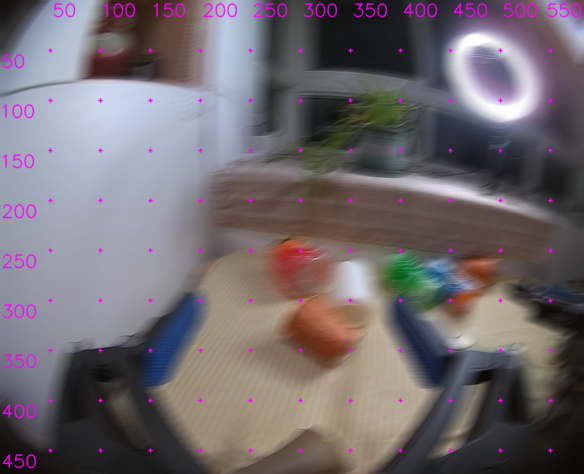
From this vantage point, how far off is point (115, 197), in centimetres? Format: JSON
{"answer_cm": 25.5}
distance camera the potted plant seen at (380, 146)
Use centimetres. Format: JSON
{"answer_cm": 47.2}
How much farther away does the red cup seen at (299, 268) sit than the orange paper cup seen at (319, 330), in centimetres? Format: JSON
{"answer_cm": 10.7}
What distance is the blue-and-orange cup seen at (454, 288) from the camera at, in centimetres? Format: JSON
{"answer_cm": 32.3}
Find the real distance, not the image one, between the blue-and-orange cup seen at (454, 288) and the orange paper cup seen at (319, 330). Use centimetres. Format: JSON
{"answer_cm": 27.1}
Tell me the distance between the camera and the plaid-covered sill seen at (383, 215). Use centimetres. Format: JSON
{"answer_cm": 43.6}
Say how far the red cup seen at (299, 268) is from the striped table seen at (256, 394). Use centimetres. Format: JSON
{"answer_cm": 21.0}
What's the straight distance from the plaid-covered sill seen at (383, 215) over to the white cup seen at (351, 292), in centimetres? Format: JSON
{"answer_cm": 19.9}
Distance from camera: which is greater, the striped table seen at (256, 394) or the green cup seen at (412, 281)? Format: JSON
{"answer": "green cup"}
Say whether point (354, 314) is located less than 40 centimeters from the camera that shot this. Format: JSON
{"answer": true}
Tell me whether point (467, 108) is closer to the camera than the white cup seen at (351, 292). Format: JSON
{"answer": false}
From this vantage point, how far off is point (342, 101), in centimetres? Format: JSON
{"answer_cm": 105.0}
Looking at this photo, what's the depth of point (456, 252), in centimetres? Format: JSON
{"answer_cm": 41.6}
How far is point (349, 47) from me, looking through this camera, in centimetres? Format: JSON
{"answer_cm": 88.2}
